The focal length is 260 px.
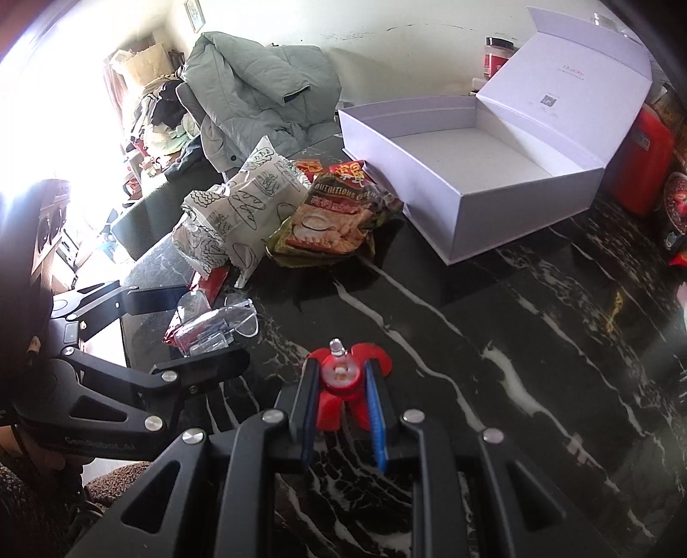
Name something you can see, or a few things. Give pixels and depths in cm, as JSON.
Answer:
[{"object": "black marble table", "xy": [493, 343], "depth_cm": 13.8}, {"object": "small red propeller toy", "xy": [343, 378], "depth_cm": 11.2}, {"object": "open white box", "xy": [493, 171], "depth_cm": 23.3}]

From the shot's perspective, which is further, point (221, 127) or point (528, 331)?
point (221, 127)

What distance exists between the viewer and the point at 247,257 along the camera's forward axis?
7.09 inches

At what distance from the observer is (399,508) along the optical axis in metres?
0.098

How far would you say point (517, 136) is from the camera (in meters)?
0.243

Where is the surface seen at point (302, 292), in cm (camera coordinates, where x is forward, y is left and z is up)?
(18.4, 2.7, 0.3)

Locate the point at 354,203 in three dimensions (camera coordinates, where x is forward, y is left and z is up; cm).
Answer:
(17.7, -1.0, 6.6)

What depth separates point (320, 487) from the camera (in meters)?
0.111

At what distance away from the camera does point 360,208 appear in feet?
0.563

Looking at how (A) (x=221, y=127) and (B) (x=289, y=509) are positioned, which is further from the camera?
(A) (x=221, y=127)

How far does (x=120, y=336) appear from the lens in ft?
0.648

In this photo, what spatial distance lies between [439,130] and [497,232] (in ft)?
0.786

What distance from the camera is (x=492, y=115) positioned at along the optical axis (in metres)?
0.263

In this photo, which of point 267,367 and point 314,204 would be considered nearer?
point 267,367

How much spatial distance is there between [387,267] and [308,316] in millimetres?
65

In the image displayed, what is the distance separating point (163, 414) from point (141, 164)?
2.445 m

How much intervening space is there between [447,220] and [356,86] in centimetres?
83.9

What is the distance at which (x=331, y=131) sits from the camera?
79.3 centimetres
